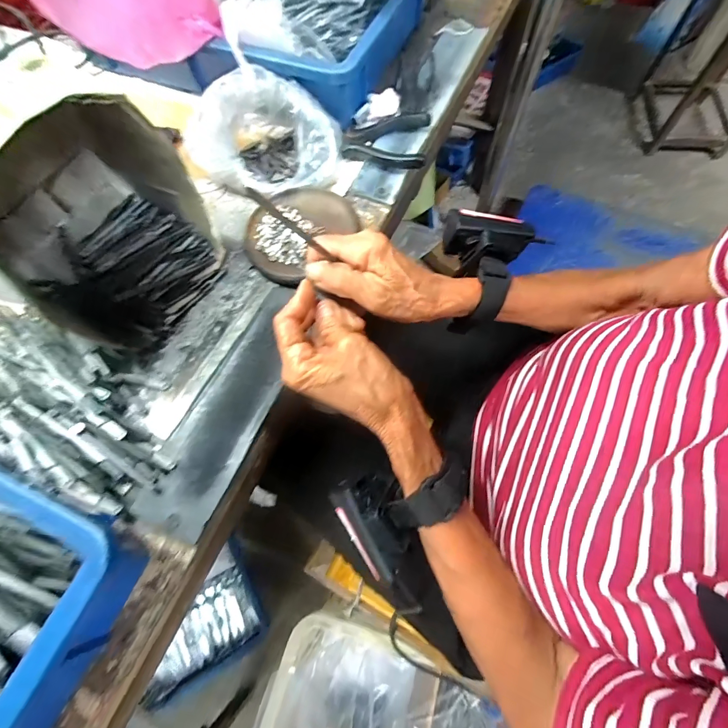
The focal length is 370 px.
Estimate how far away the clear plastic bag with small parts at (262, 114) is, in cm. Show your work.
Edge pixels: (184, 133), (341, 133)
Real span ≈ 16.4 cm
Span in pixels = 341 - 184 = 157 px
Depth = focal length · real span / span in pixels = 370 · 16.4 / 157 = 38.6 cm
